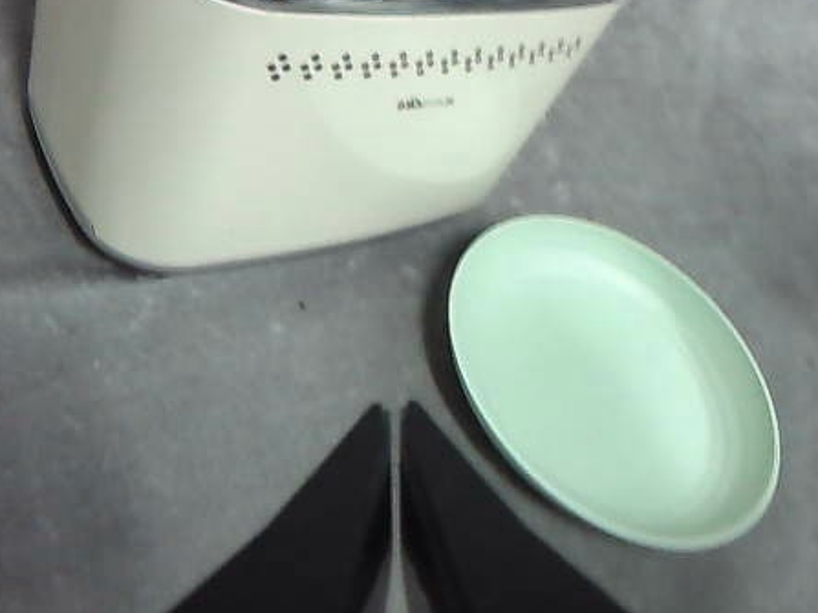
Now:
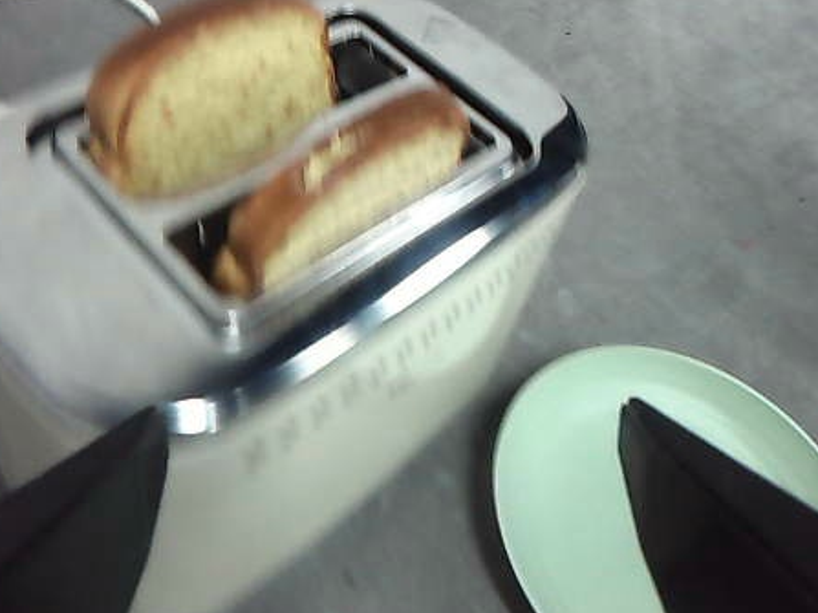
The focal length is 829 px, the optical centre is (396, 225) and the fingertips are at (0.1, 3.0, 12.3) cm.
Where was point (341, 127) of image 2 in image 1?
out of view
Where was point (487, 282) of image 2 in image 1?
[511, 47]
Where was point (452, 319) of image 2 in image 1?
[472, 65]
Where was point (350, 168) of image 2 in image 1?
out of view
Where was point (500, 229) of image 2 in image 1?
out of view
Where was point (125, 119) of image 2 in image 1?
out of view
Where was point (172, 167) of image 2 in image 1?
out of view
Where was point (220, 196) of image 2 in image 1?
out of view
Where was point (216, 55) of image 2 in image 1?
out of view
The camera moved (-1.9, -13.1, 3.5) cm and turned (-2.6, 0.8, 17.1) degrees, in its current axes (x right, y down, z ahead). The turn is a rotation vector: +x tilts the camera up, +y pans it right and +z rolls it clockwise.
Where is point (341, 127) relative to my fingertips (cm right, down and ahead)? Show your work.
Match in image 1: out of view, so can't triangulate
Depth by eye ~ 27.0 cm
Right of the camera = (x - centre x) * depth / focal length = (341 - 396) * 27.0 / 829 = -1.8 cm
Down from the camera = (y - centre y) * depth / focal length = (127 - 225) * 27.0 / 829 = -3.2 cm
Offset = (right, down, depth) - fingertips = (-1.8, -3.2, 27.0) - (0.1, 3.0, 12.3) = (-1.9, -6.2, 14.7) cm
Would closing now pinch that exact spot? no
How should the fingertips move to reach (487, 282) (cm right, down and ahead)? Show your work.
Match in image 1: (511, 47)
Lens distortion: small
With the camera's turn undone = (511, 47) rotated by (2.6, -0.8, -17.1) degrees = (437, -17)
Shift in y = -17 - 282 = -299 px
Pixels from centre = -17 - 225 = -242 px
Depth = (focal length * move down - pixels from centre * move ahead) / shift = (829 * (-13.1) - (-242) * 3.5) / (-299) = (-10859.9 - (-847)) / (-299) = -10012.9 / (-299) = 33.5 cm
Right of the camera = (x - centre x) * depth / focal length = (487 - 396) * 33.5 / 829 = 3.7 cm
Down from the camera = (y - centre y) * depth / focal length = (282 - 225) * 33.5 / 829 = 2.3 cm
Offset = (right, down, depth) - fingertips = (3.7, 2.3, 33.5) - (0.1, 3.0, 12.3) = (3.6, -0.7, 21.2) cm
Would closing now pinch that exact spot? no
